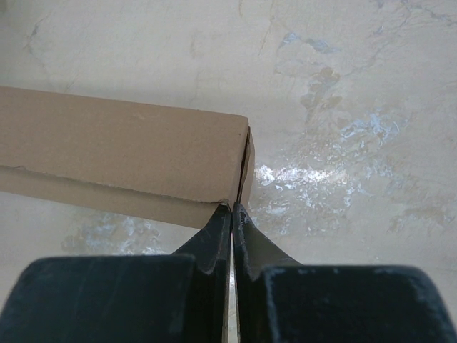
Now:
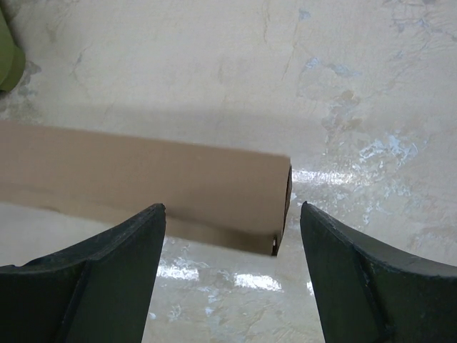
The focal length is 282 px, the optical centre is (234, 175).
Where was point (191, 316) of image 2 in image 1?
hidden
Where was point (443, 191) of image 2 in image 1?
[424, 170]
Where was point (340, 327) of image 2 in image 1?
on the gripper
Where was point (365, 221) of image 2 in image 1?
[347, 204]
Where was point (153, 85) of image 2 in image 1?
[118, 61]
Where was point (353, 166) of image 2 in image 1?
[334, 145]
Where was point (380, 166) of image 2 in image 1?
[362, 146]
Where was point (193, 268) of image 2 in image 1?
hidden
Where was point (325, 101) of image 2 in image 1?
[303, 78]
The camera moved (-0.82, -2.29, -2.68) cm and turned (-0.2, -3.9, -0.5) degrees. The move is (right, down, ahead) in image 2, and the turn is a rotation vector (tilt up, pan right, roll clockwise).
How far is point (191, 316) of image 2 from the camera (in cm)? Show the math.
Match in image 1: hidden, so can't triangulate
Estimated depth ≈ 36.2 cm
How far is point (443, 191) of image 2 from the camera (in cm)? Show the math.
Match in image 1: (424, 170)
Lens distortion: small
Without the rotation = (424, 170) rotated by (0.2, 3.9, 0.5) degrees = (453, 171)
Shift in y = 171 - 191 = -20 px
Pixels from centre = 171 - 175 = -4 px
Depth = (focal length * move down - pixels from centre * move ahead) / shift = (282 * (-2.29) - (-4) * (-2.68)) / (-20) = (-645.78 - 10.72) / (-20) = -656.5 / (-20) = 32.8 cm
